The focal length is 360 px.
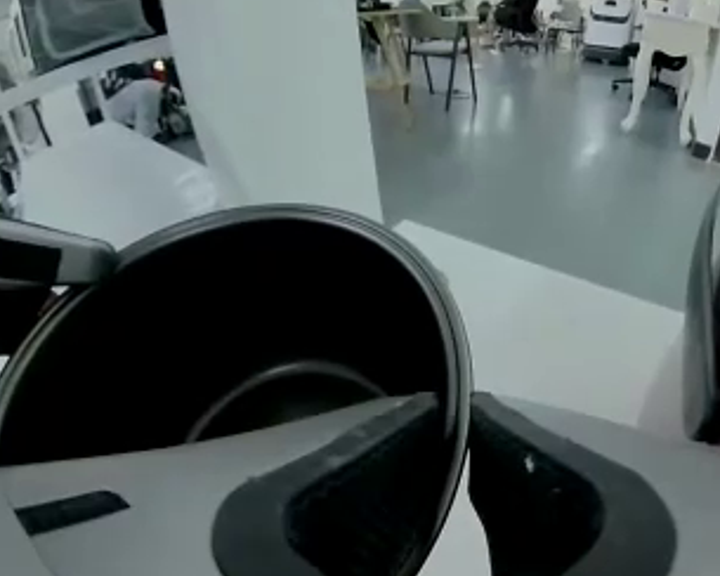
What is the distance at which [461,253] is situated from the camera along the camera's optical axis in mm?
390

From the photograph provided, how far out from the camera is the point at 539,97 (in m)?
2.34

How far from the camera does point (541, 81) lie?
2.65 m

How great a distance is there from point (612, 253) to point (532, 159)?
0.82m

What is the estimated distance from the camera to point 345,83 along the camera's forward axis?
22.26 inches

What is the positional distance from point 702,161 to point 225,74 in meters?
2.28

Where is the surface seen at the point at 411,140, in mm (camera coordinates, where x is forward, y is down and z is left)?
(2102, -927, -304)

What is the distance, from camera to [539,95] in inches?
93.69

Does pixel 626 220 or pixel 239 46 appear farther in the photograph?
pixel 626 220

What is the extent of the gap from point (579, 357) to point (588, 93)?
3.15 m

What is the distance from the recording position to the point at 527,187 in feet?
5.03

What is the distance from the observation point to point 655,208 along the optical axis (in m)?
1.22

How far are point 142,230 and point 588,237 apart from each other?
5.027 ft

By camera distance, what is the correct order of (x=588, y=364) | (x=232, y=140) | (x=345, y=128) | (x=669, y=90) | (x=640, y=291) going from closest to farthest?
1. (x=588, y=364)
2. (x=232, y=140)
3. (x=345, y=128)
4. (x=640, y=291)
5. (x=669, y=90)

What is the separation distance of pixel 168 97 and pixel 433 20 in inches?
81.15

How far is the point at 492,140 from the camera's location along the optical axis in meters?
1.93

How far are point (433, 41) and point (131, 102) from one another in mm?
2253

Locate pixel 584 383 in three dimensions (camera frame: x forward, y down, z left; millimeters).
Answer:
(251, 85, -175)

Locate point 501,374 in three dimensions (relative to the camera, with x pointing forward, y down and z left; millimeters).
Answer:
(277, 74, -112)

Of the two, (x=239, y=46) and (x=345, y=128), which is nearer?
(x=239, y=46)

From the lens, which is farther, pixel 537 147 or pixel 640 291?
pixel 537 147

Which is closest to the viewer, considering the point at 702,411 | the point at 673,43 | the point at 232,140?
the point at 702,411

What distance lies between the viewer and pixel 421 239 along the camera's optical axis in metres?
0.42
